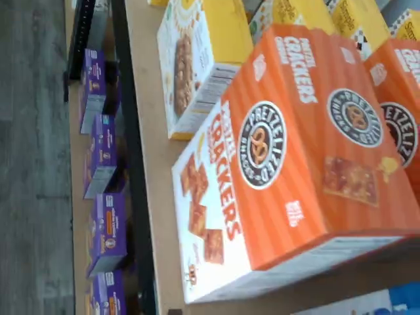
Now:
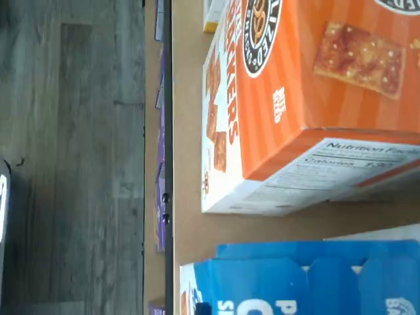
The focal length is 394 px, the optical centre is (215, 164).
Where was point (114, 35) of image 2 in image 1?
[36, 129]
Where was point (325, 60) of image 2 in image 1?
[329, 183]
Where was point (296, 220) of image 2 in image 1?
[267, 300]
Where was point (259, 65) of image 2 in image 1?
[264, 181]
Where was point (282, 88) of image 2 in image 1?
[296, 201]
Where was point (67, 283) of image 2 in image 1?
out of view
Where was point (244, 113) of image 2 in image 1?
[248, 216]
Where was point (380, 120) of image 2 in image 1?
[371, 222]
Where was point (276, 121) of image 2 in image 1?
[292, 225]
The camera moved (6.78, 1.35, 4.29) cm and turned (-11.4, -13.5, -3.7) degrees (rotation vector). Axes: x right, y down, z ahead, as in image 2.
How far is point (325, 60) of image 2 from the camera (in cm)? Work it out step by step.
Match in image 1: (329, 183)
Lens distortion: small
Without the rotation = (329, 183) rotated by (11.4, 13.5, 3.7) degrees = (442, 113)
Shift in x = 442 - 325 = 117 px
Pixels from centre = 442 - 215 = 227 px
Depth = (focal length × move right - pixels from centre × move ahead) / shift = (394 × 6.78 - 227 × 4.29) / 117 = (2671.32 - 973.83) / 117 = 1697.49 / 117 = 14.5 cm
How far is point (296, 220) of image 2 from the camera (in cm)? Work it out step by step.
Match in image 1: (267, 300)
Lens distortion: small
Without the rotation = (267, 300) rotated by (11.4, 13.5, 3.7) degrees = (355, 228)
Shift in x = 355 - 296 = 59 px
Pixels from centre = 355 - 215 = 140 px
Depth = (focal length × move right - pixels from centre × move ahead) / shift = (394 × 6.78 - 140 × 4.29) / 59 = (2671.32 - 600.6) / 59 = 2070.72 / 59 = 35.1 cm
